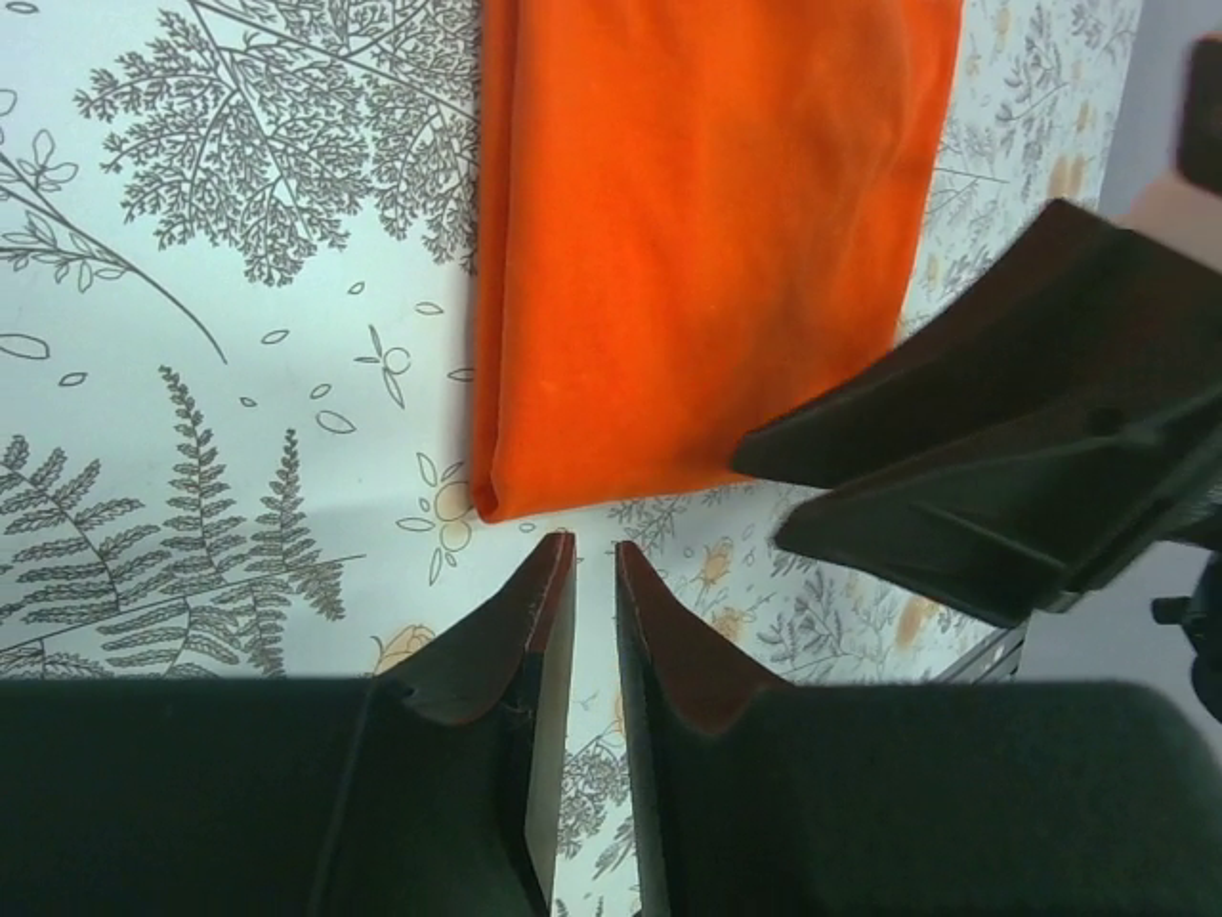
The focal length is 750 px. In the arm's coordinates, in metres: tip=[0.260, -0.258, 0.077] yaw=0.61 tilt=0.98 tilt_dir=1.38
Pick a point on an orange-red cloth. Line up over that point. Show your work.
Orange-red cloth: at (707, 172)
Going straight down, the gripper lands at: (415, 493)
Error right in the image ≈ 0.088 m
Error up in the image ≈ 0.081 m
Image right, in the arm's axes = (cos(yaw), sin(yaw)) = (cos(0.61), sin(0.61)) = (0.820, 0.573)
Image up, in the arm's axes = (-sin(yaw), cos(yaw)) = (-0.573, 0.820)
Move = error right × image right + error up × image up = 0.088 × (0.820, 0.573) + 0.081 × (-0.573, 0.820) = (0.026, 0.117) m
New position = tip + move = (0.260, -0.258) + (0.026, 0.117) = (0.286, -0.141) m
Distance to move = √(0.026² + 0.117²) = 0.120 m
Lined up to begin with (within 0.02 m)? 0.120 ≥ 0.02, so no
